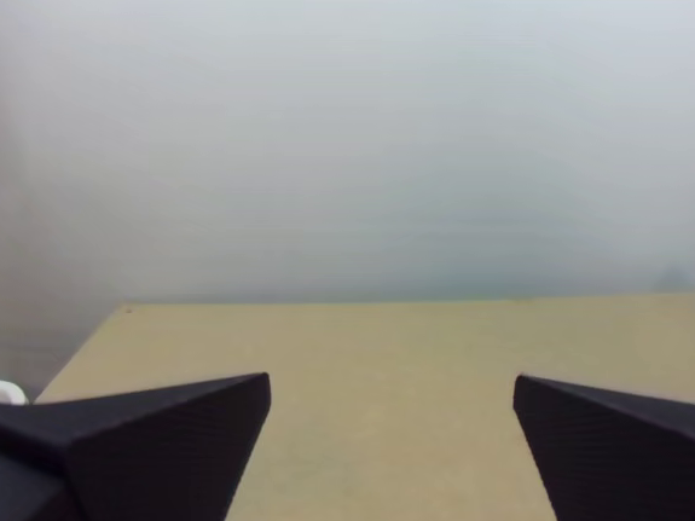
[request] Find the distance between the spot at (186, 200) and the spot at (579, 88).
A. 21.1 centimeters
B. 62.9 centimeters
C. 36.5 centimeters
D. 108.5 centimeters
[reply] B
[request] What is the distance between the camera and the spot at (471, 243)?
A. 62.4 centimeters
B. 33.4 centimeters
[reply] A
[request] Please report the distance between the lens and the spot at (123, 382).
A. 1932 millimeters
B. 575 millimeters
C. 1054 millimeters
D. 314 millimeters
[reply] D
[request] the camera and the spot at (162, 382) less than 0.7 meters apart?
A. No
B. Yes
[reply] B
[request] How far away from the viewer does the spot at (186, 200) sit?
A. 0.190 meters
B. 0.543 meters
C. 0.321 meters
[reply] B
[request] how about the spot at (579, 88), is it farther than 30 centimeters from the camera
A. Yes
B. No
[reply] A
